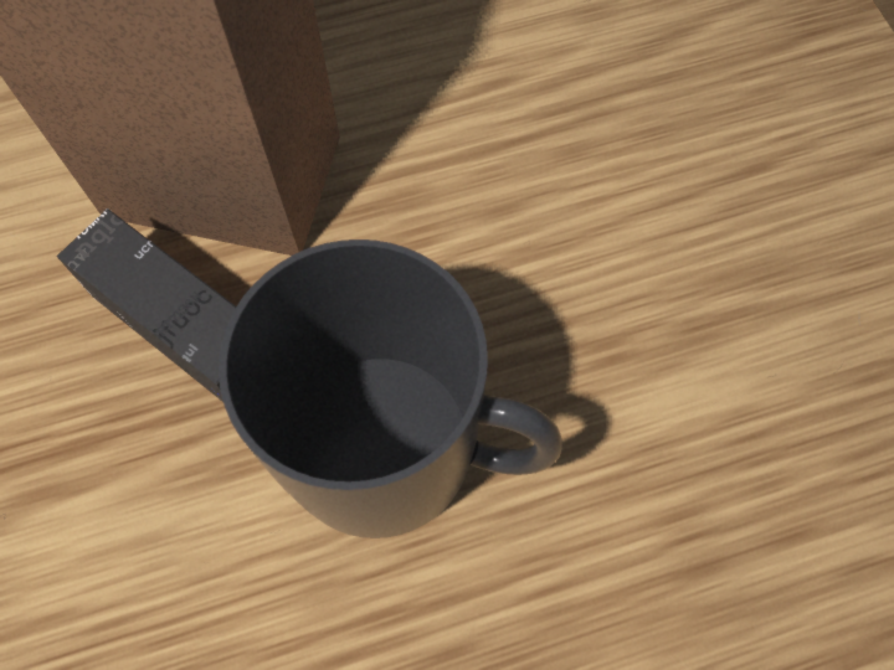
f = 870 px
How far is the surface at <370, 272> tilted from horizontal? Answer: 90 degrees
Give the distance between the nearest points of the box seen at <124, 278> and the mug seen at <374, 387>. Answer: 1.3 cm
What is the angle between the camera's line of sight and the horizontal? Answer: 67 degrees
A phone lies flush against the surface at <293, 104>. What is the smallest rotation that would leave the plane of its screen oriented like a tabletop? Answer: 90 degrees
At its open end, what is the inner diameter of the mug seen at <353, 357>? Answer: 8.1 cm
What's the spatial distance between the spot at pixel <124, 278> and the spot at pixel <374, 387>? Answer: 11.2 cm
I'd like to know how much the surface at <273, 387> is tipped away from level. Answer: 88 degrees
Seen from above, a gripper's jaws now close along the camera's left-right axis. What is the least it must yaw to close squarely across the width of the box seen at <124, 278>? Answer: 51 degrees
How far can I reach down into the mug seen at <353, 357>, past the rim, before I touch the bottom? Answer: 9.8 cm
